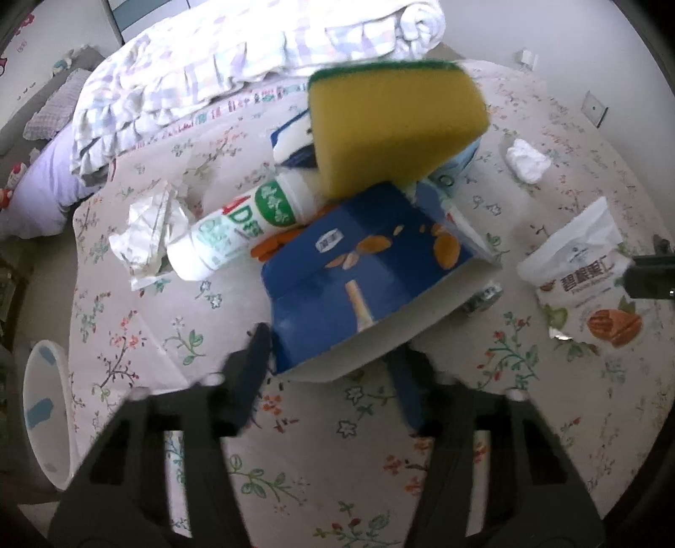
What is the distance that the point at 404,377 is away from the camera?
8.4 cm

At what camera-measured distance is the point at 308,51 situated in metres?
0.225

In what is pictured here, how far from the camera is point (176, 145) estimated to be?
0.252 m

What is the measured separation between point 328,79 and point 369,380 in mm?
128

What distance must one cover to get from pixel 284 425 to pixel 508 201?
0.210 metres

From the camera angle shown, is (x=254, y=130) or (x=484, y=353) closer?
(x=484, y=353)

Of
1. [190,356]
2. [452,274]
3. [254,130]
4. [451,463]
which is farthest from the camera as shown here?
[254,130]

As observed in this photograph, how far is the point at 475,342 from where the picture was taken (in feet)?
0.393

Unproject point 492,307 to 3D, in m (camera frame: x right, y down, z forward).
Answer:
(0.096, 0.024, 0.127)

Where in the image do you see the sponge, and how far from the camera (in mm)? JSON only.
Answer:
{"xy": [392, 127], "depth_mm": 66}

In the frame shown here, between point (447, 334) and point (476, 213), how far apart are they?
9.1 centimetres

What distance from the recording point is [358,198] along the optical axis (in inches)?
5.14

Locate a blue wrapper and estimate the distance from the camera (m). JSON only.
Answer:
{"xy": [363, 274], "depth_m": 0.108}

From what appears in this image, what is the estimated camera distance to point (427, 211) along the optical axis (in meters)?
0.112

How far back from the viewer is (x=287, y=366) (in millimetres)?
100

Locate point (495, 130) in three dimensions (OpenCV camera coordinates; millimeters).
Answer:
(177, -142, 204)

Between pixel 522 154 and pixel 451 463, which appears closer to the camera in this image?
pixel 451 463

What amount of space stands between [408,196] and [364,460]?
133mm

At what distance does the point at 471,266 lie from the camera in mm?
84
